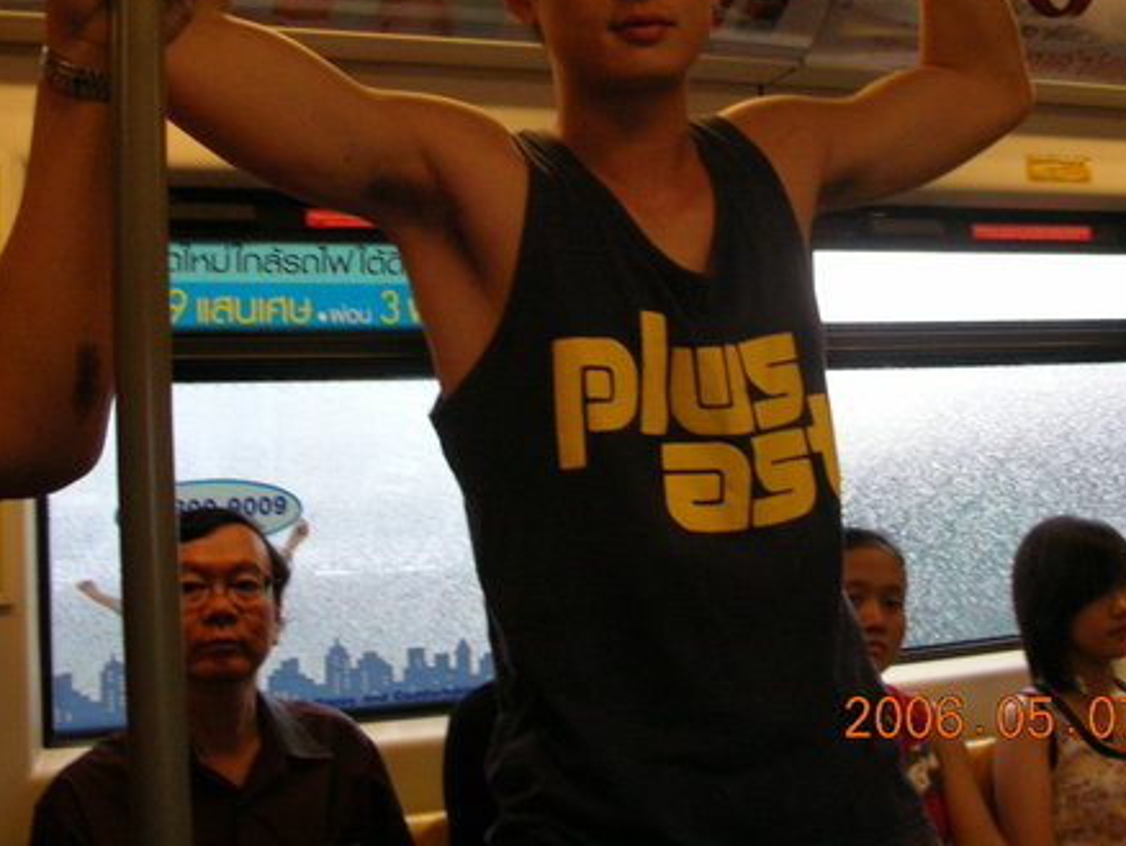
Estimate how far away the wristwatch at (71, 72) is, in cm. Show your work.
Edges: (40, 64), (112, 94)
True size ≈ 5.7 cm
Size in the image = √((112 - 40)² + (94 - 64)²) = 78 px
Focal length ≈ 1660 px
Distance = focal length · true size / size in the image = 1660 · 5.7 / 78 = 121.3 cm
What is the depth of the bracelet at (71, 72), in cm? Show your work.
Edges: (40, 63), (112, 93)
True size ≈ 5.8 cm
Size in the image = √((112 - 40)² + (93 - 63)²) = 78 px
Distance = focal length · true size / size in the image = 1660 · 5.8 / 78 = 123.4 cm
